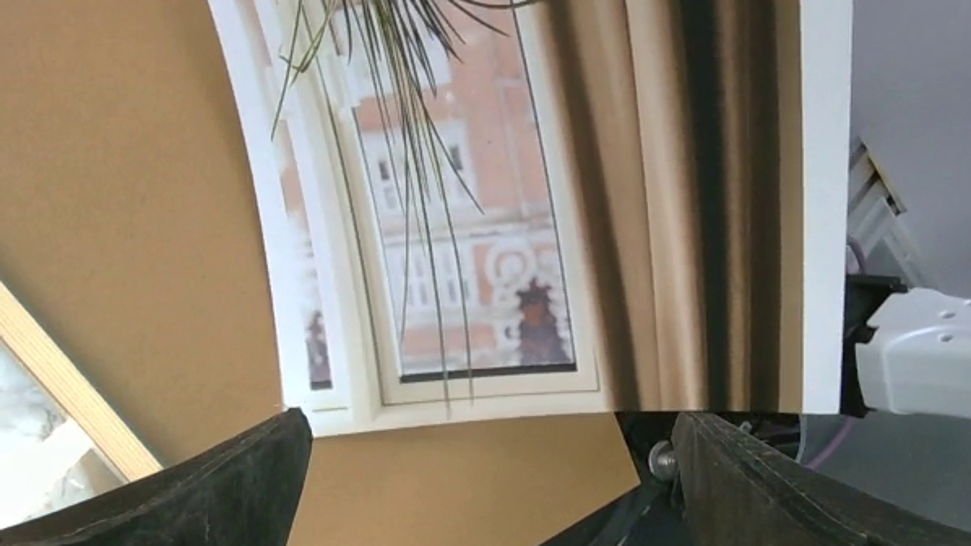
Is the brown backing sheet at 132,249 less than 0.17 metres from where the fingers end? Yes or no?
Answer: no
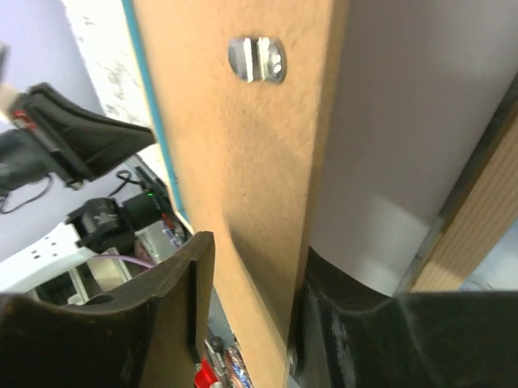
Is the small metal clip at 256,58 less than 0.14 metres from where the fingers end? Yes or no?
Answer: yes
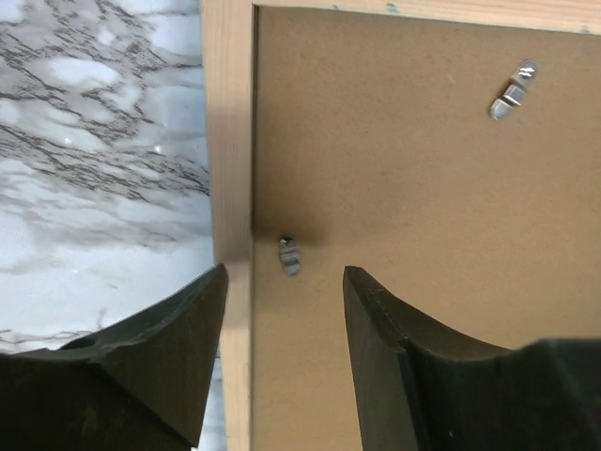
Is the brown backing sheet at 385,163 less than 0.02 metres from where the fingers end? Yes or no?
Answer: no
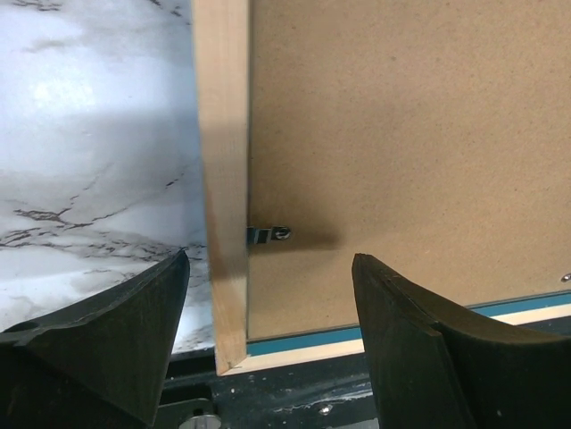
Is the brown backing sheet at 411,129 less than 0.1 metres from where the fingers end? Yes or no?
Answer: yes
